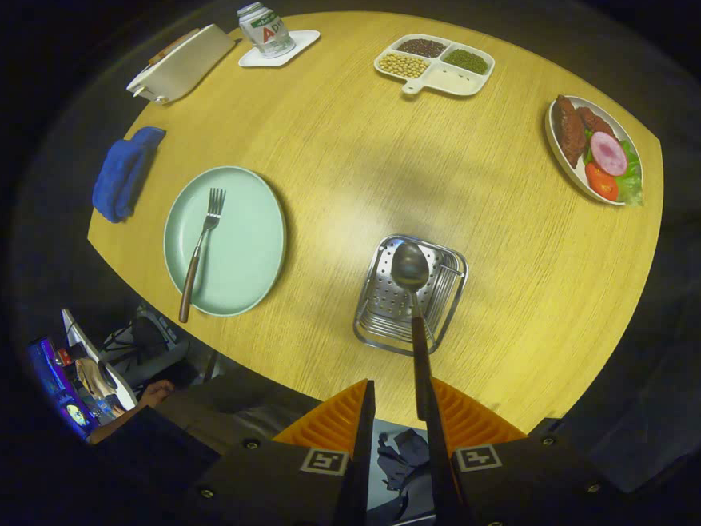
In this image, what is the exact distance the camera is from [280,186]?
31.1cm

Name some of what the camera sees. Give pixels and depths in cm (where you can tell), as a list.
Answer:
- round wooden table [361,182]: 29.0 cm
- pale green plate [240,246]: 31.8 cm
- wire cutlery holder [404,298]
- fork [189,283]: 29.8 cm
- blue cloth [125,171]

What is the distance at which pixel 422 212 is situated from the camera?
0.278 m

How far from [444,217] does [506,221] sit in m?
0.074

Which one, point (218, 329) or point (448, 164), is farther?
point (218, 329)

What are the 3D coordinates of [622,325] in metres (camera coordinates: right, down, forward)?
(0.404, 0.102, 0.222)

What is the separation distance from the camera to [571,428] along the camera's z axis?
0.245 meters

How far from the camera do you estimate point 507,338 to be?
0.861 ft

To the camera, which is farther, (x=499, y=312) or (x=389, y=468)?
(x=389, y=468)

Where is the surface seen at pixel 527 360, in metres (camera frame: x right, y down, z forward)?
(0.223, 0.142, 0.257)

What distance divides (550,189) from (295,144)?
328mm

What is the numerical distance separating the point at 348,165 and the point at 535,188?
22.8 centimetres

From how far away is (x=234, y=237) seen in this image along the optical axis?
0.320 metres

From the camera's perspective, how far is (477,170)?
0.261m

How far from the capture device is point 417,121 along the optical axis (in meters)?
0.272

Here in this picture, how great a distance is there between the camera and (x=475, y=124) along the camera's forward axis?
257 millimetres

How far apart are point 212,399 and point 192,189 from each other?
42.6 cm

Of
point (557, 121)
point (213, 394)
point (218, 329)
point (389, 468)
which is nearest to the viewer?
point (557, 121)
